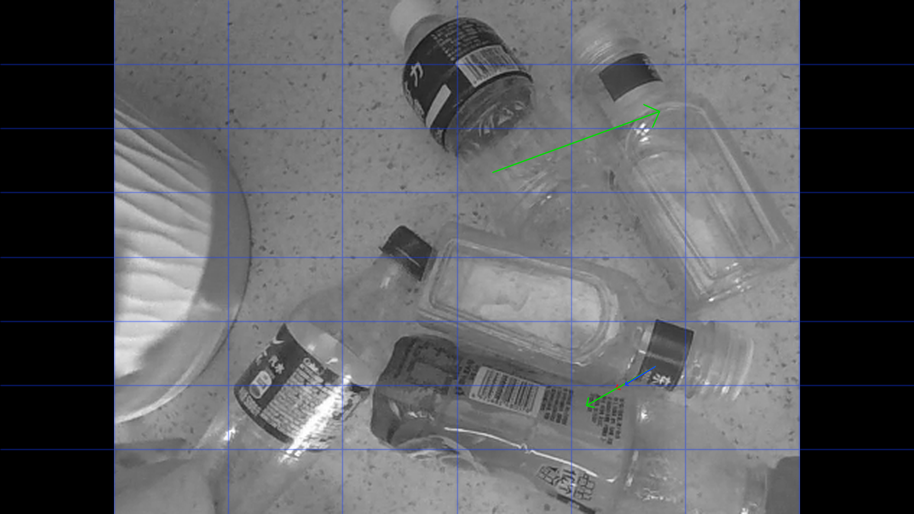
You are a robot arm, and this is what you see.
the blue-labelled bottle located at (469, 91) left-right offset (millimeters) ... left: 7
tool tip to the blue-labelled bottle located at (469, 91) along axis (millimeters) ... 237
